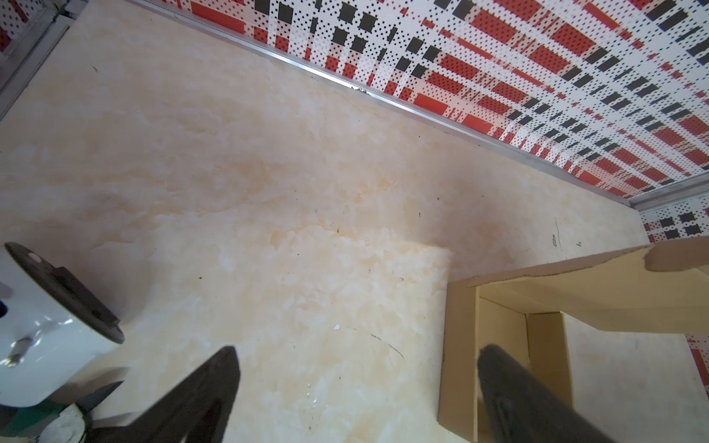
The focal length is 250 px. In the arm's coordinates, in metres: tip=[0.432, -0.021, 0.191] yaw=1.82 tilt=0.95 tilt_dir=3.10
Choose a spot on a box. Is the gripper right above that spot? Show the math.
Box: pixel (639, 289)
Where the gripper would land: (289, 349)
Gap right in the picture ≈ 0.239 m
Gap up in the picture ≈ 0.039 m
Picture right, in the arm's axes = (cos(yaw), sin(yaw)) = (cos(1.82), sin(1.82)) = (-0.247, 0.969)
Picture up, in the arm's axes = (-sin(yaw), cos(yaw)) = (-0.969, -0.247)
Move = gap right × picture right + gap up × picture up = 0.239 × (-0.247, 0.969) + 0.039 × (-0.969, -0.247) = (-0.097, 0.222) m
Goal = tip + move = (0.432, -0.021) + (-0.097, 0.222) = (0.335, 0.201) m
Distance to move = √((-0.097)² + 0.222²) = 0.242 m
Lined up (within 0.02 m)? 0.242 ≥ 0.02, so no
